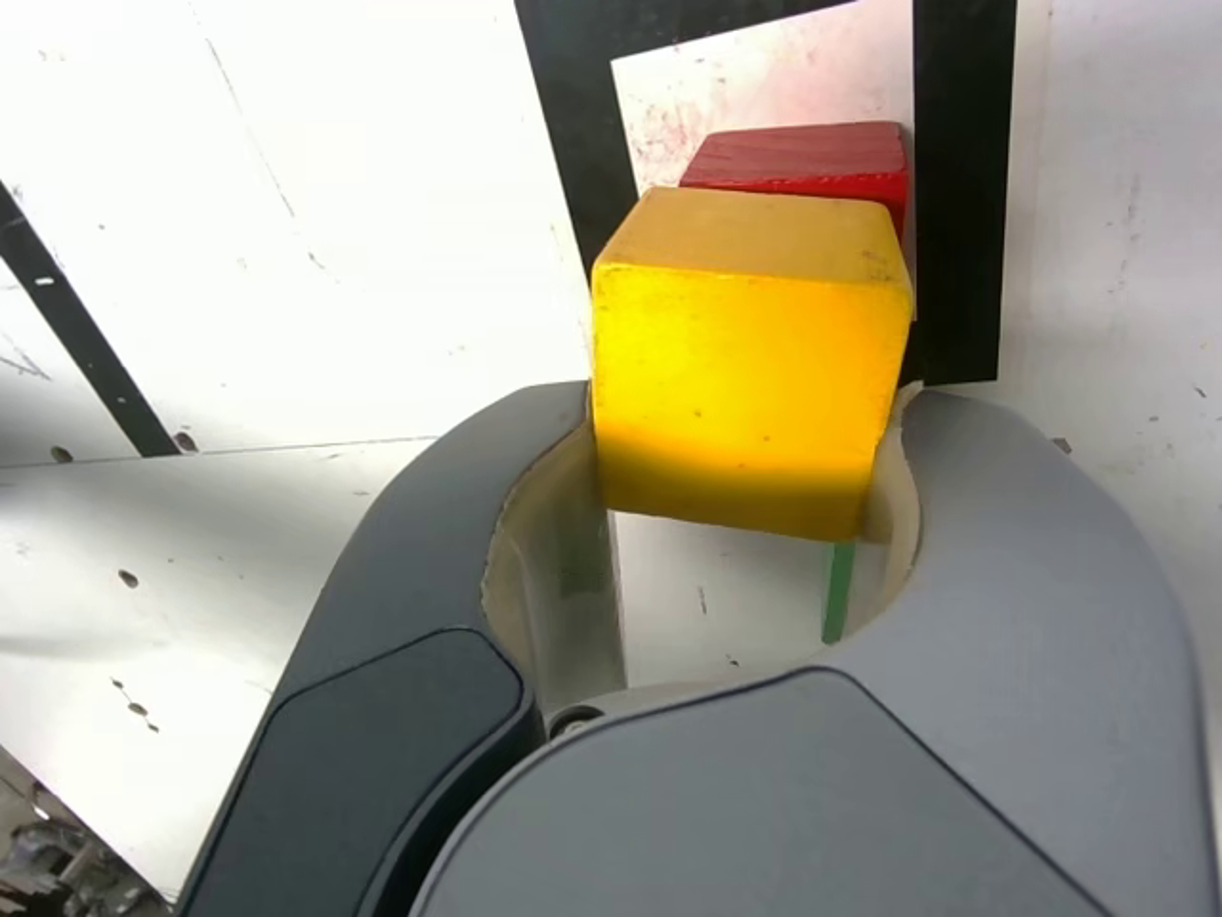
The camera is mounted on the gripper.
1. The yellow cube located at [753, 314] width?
3.9 cm
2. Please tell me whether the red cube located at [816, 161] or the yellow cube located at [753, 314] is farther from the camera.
The red cube
